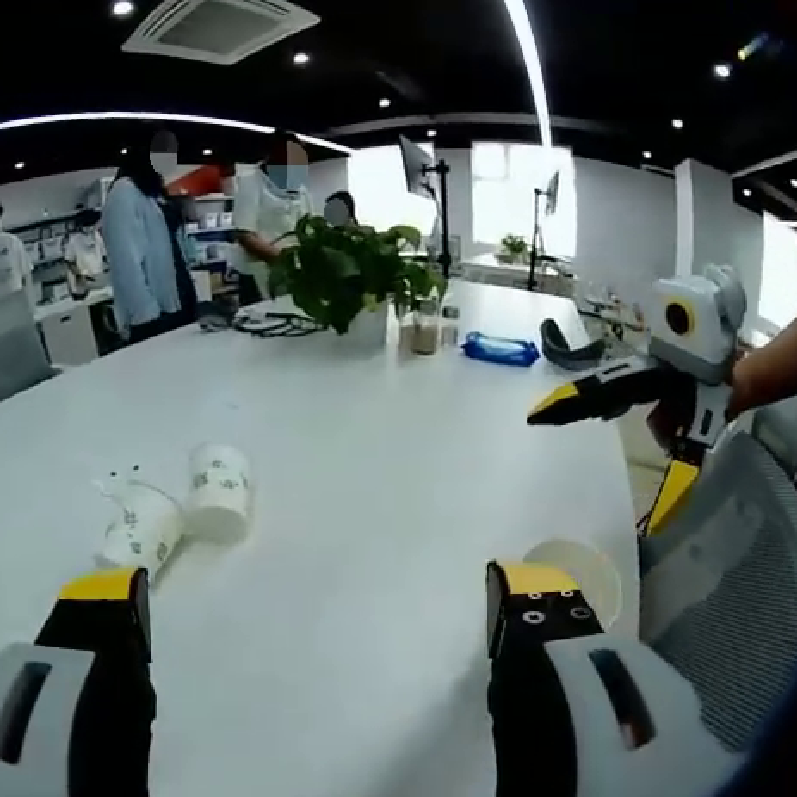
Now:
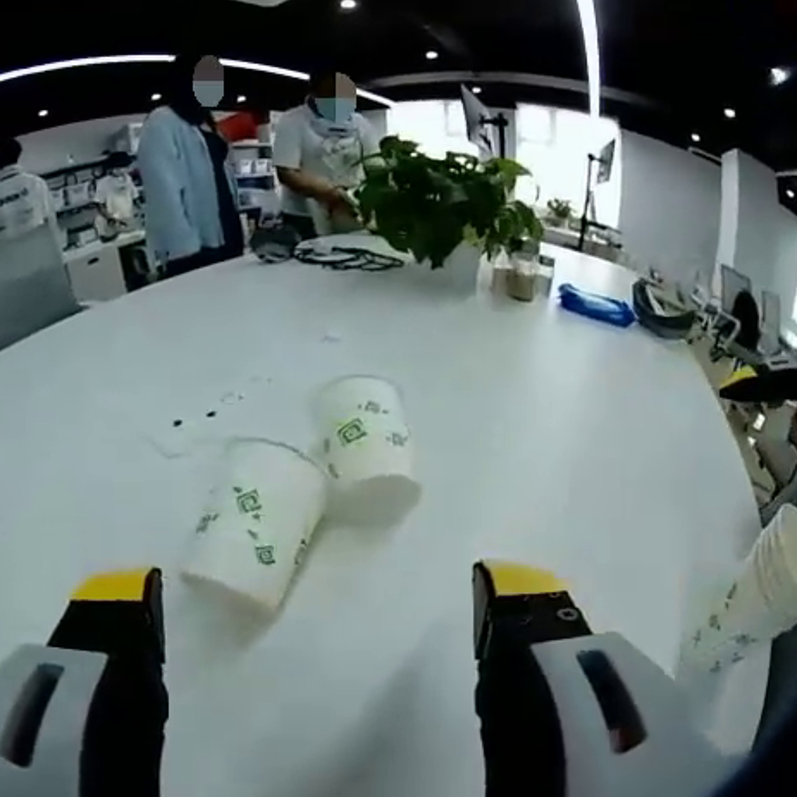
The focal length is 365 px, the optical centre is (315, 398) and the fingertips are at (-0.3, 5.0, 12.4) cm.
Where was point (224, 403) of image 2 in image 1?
[146, 460]
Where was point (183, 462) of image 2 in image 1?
[110, 501]
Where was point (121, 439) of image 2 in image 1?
[75, 485]
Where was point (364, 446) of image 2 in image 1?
[206, 490]
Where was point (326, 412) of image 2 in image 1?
[194, 466]
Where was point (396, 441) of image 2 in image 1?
[228, 486]
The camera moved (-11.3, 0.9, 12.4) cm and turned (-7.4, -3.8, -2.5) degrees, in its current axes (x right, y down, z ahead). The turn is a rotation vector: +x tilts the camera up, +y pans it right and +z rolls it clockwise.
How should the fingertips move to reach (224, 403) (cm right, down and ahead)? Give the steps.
Same point in image 1: (146, 460)
Lens distortion: too large to triangulate
Depth ~ 35.8 cm
Right of the camera ~ -9.1 cm
Down from the camera ~ 0.5 cm
Offset = (right, down, depth) - fingertips = (-9.1, 0.5, 35.8) - (-0.3, 5.0, 12.4) = (-8.8, -4.5, 23.4) cm
Between the fingers? no
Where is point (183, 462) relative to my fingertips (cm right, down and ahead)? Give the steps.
Same point in image 1: (110, 501)
Lens distortion: too large to triangulate
Depth ~ 28.8 cm
Right of the camera ~ -11.0 cm
Down from the camera ~ 5.3 cm
Offset = (right, down, depth) - fingertips = (-11.0, 5.3, 28.8) - (-0.3, 5.0, 12.4) = (-10.7, 0.3, 16.4) cm
Between the fingers? no
